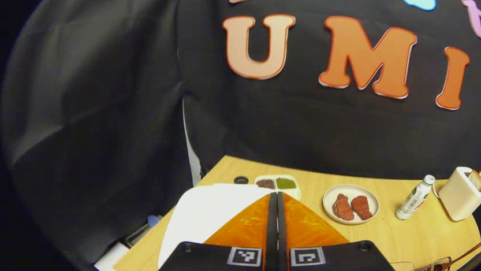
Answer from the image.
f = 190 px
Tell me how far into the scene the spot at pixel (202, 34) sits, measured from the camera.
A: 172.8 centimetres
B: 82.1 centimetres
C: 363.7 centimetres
B
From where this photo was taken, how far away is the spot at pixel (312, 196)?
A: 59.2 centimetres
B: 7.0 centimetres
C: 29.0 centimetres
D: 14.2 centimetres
A
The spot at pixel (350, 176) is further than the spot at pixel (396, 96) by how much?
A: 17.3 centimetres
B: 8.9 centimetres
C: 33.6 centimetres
A
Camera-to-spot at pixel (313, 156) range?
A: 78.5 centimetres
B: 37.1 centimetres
A
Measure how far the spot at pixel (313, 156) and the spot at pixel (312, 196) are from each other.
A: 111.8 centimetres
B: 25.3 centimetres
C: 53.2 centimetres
B
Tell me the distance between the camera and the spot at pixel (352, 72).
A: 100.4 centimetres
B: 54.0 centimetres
B
